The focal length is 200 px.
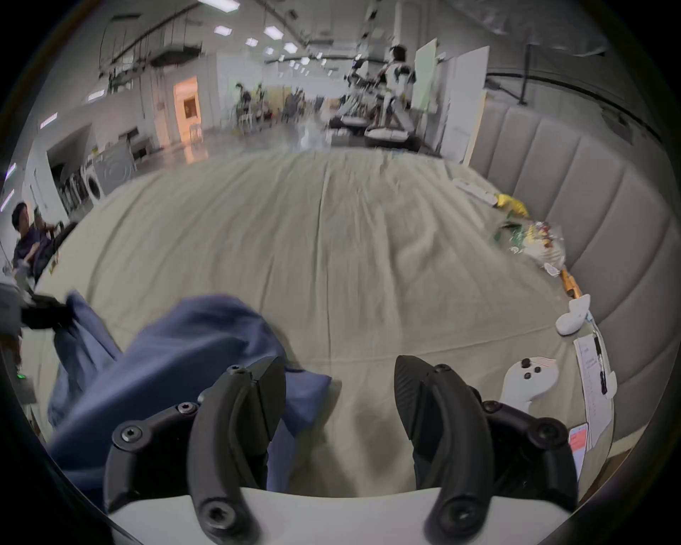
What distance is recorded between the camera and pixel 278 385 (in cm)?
9.7

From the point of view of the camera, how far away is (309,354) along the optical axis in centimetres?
17.4

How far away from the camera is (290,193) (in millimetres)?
365

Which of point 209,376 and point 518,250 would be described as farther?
point 518,250

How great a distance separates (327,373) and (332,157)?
1.845ft

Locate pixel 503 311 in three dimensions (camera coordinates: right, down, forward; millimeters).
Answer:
(219, 52, 210)

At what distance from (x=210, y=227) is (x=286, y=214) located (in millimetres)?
135

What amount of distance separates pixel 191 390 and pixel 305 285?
6.46 inches

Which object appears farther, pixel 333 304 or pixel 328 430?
pixel 333 304

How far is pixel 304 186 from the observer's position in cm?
38.7

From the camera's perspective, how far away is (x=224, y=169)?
47.9 centimetres

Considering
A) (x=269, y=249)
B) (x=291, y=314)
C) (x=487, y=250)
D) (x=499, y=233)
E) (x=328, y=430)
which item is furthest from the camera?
(x=499, y=233)

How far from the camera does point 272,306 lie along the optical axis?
20.5 cm

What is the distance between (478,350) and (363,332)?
13.4 cm

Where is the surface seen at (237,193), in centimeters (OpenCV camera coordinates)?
(-21.8, -16.7, 36.8)

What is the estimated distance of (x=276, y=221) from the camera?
302mm

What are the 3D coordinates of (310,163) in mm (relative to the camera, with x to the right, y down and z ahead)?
(-81, -289, 482)

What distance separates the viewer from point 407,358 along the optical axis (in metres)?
0.10

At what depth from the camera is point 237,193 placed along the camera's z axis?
0.37 m

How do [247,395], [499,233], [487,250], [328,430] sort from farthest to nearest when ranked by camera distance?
[499,233] → [487,250] → [328,430] → [247,395]

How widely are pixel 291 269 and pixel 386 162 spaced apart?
1.524 feet

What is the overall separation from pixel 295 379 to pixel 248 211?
11.41 inches

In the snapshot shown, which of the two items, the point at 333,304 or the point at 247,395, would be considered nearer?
the point at 247,395
